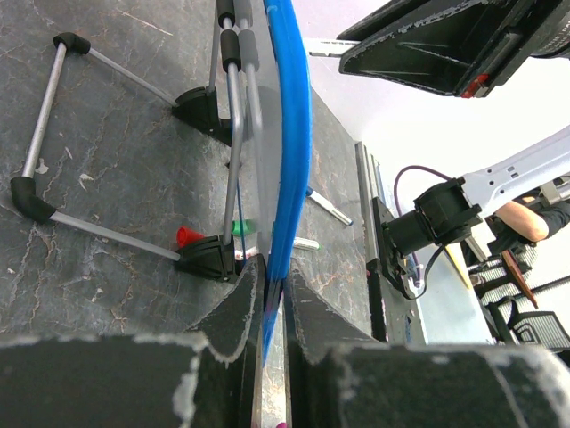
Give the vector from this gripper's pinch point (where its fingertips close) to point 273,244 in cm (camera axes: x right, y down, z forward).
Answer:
(0.1, -1.0, -4.2)

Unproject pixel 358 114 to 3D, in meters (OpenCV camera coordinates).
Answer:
(0.161, -0.218, 0.849)

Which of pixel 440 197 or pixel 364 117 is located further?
pixel 364 117

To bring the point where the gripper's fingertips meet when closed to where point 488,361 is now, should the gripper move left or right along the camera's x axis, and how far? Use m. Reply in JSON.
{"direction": "right", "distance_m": 0.022}

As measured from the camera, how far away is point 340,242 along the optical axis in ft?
1.636

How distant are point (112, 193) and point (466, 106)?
2.590 feet

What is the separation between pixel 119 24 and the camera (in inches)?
13.26

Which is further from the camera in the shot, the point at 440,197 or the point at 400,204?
the point at 400,204

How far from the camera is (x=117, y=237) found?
0.227m

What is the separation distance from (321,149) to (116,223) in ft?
1.435

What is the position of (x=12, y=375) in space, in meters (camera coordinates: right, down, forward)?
(-0.024, 0.014, 0.033)

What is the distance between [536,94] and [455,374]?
0.948m

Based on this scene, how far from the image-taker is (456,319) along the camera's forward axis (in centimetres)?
78.2

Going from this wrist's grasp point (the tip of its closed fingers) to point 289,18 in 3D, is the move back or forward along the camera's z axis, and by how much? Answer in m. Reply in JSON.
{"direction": "back", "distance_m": 0.064}

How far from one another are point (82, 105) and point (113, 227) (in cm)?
9.2

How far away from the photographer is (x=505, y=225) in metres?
1.561

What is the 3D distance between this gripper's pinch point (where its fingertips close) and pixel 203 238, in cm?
12.2

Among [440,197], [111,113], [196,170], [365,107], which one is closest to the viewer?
[111,113]

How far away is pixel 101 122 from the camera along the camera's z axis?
0.862 ft

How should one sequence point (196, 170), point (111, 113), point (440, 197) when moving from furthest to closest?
point (440, 197) > point (196, 170) > point (111, 113)

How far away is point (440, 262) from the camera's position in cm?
92.3

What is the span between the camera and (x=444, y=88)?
0.258 metres

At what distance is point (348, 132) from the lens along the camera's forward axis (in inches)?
34.35

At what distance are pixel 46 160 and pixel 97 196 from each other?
33 millimetres

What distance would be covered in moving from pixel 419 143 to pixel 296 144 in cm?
86.3

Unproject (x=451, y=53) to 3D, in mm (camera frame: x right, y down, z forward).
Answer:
(105, -101, 244)

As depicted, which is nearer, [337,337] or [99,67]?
[337,337]
